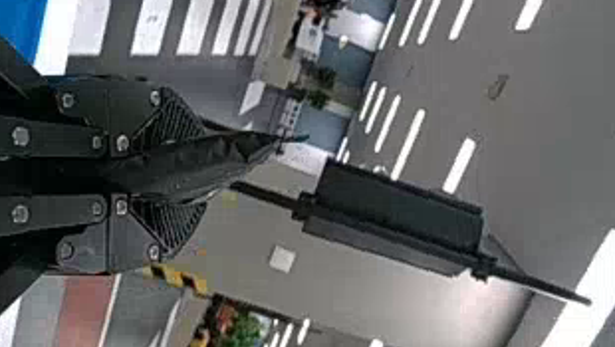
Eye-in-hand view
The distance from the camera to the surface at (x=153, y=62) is 275.3 cm.
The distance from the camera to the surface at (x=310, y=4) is 915.2 cm.
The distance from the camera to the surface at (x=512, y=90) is 367.6 cm.
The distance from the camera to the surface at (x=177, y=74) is 324.0 cm.
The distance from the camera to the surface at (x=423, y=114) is 631.4 cm.
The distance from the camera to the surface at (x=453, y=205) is 174.0 cm.
